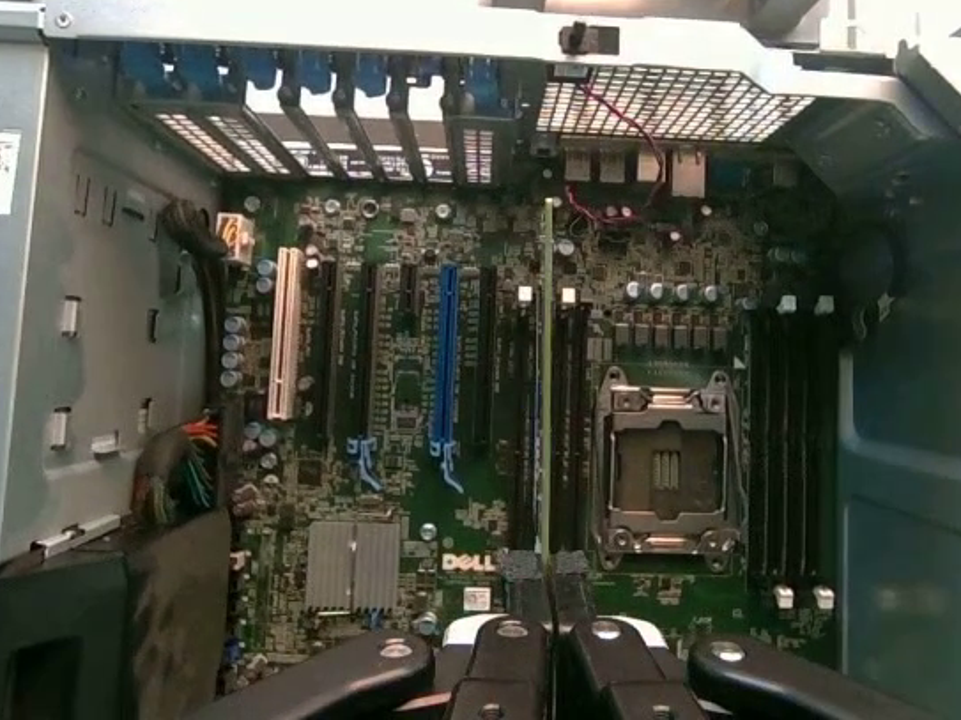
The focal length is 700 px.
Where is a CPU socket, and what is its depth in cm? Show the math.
Pixel: (668, 464)
Opposite edges: (665, 553), (673, 387)
Size in the image = sqrt((673 - 665)**2 + (553 - 387)**2) = 166 px
Real size ~ 8.5 cm
Distance from the camera = focal length * real size / size in the image = 700 * 8.5 / 166 = 35.8 cm
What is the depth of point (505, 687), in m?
0.082
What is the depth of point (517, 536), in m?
0.352
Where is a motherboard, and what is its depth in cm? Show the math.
Pixel: (480, 375)
Opposite edges: (243, 436), (828, 427)
Size in the image = sqrt((828 - 243)**2 + (436 - 427)**2) = 585 px
Real size ~ 30.3 cm
Distance from the camera = focal length * real size / size in the image = 700 * 30.3 / 585 = 36.3 cm
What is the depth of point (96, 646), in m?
0.226
